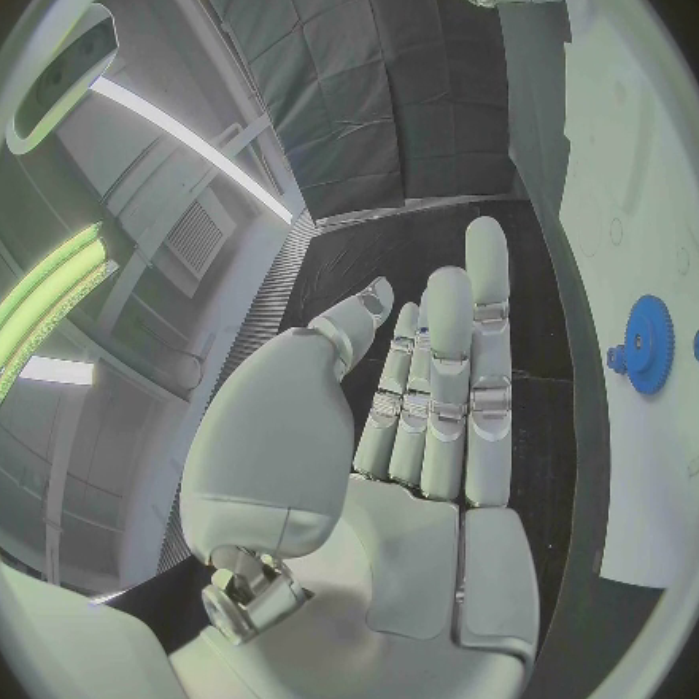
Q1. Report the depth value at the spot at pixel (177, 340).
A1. 133.7 cm

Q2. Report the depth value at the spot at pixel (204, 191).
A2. 144.3 cm

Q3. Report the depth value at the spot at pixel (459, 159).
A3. 81.4 cm

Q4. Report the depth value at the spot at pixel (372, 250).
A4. 107.1 cm

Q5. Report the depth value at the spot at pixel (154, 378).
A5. 116.5 cm

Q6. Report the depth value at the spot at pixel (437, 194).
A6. 100.8 cm

